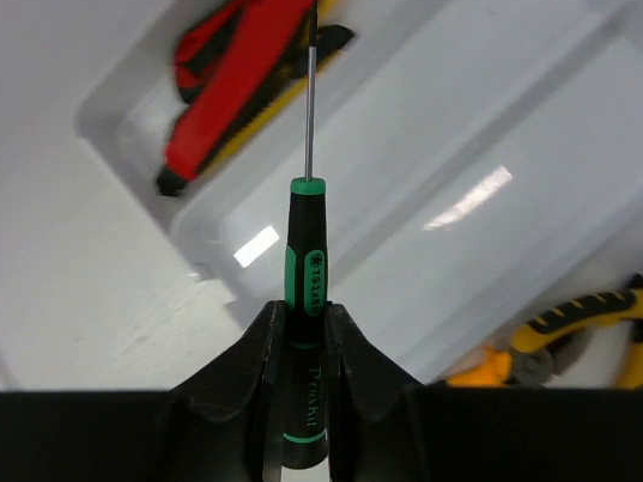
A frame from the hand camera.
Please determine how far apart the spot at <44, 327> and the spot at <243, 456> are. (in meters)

0.329 meters

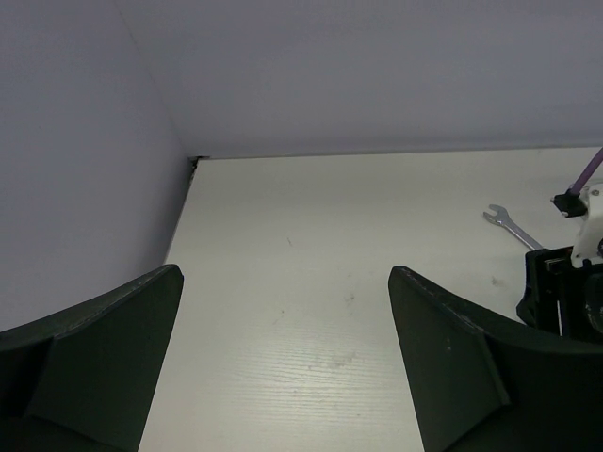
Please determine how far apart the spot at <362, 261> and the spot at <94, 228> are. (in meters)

0.360 meters

